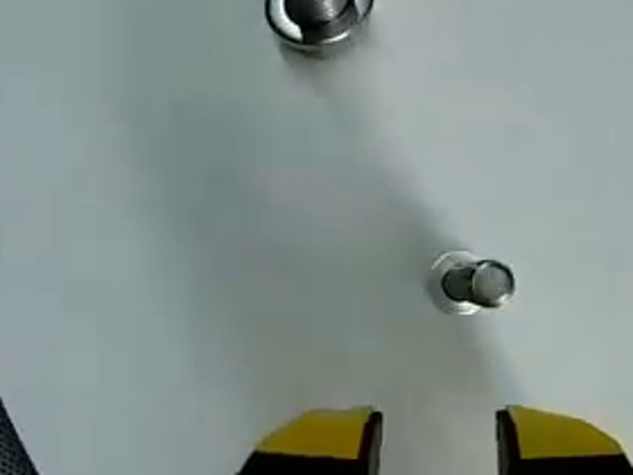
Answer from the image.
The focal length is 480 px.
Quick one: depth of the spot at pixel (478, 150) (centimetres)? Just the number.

14.7

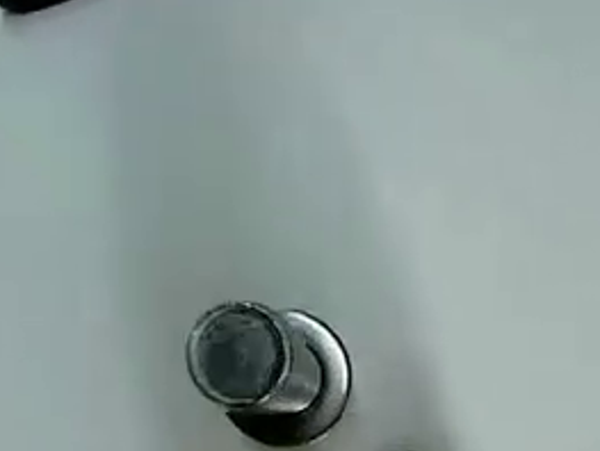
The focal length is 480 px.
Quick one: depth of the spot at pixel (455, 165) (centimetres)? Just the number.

15.9

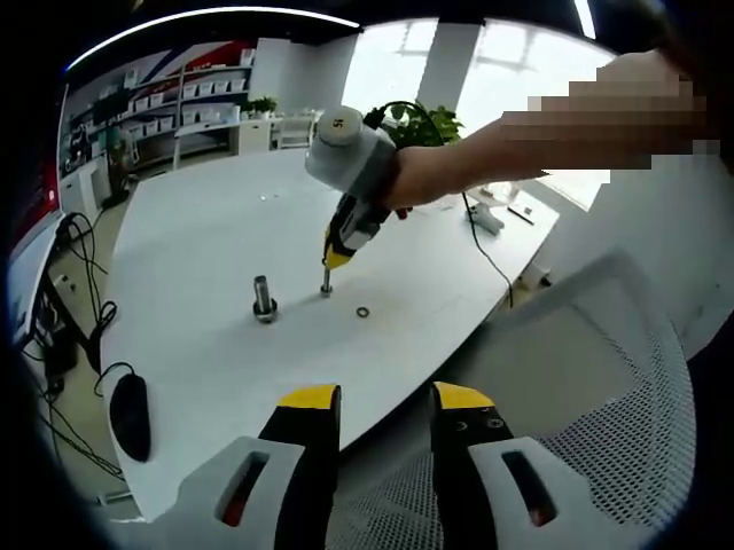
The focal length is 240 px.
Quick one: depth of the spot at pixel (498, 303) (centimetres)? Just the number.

46.3

